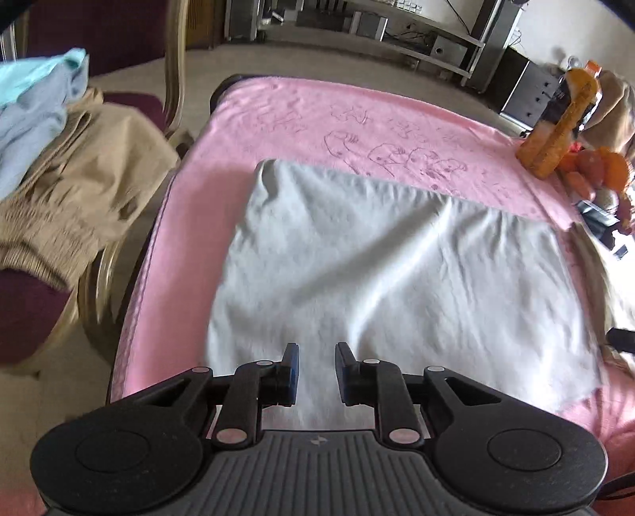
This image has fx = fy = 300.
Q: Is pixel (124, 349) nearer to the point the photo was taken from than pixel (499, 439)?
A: no
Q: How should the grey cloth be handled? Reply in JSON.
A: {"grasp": "pinch an edge or corner", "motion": "lift slowly", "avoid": "catching the pink cloth underneath"}
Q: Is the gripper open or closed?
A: It's open.
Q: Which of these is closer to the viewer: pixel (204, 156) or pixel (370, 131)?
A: pixel (204, 156)
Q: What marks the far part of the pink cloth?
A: It has a line-drawn, embroidery-like design in a darker shade.
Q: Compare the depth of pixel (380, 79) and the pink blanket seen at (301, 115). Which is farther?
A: pixel (380, 79)
